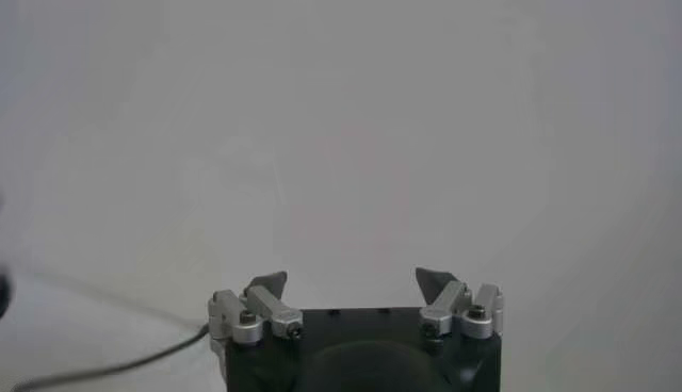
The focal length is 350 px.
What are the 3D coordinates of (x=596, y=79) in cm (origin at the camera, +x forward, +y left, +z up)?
(27.4, -19.7, 9.5)

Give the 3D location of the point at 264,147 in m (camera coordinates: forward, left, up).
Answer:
(0.362, 0.082, 0.054)

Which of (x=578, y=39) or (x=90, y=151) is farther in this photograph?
(x=90, y=151)

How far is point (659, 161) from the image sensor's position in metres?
0.28

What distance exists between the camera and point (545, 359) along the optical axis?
344mm

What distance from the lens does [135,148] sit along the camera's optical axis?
1.228ft

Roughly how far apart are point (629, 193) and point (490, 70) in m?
0.15

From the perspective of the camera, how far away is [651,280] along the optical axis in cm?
30.3

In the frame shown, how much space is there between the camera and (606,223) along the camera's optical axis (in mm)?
297

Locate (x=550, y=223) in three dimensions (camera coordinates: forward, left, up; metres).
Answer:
(0.307, -0.180, -0.020)

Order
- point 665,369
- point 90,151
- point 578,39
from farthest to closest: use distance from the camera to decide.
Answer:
1. point 90,151
2. point 665,369
3. point 578,39

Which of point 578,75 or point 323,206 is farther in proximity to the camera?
point 323,206

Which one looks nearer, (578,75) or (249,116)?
(578,75)

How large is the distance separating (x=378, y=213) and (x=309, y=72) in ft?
0.49

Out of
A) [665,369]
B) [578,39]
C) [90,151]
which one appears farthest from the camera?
[90,151]

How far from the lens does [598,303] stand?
0.32 metres

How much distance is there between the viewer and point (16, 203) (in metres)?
0.40

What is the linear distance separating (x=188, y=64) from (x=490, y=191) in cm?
31.7

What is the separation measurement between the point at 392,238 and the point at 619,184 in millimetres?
197

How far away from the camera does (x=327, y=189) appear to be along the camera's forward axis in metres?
0.36

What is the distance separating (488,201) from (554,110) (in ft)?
0.30

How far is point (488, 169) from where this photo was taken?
309mm

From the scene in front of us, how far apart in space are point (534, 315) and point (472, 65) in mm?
238
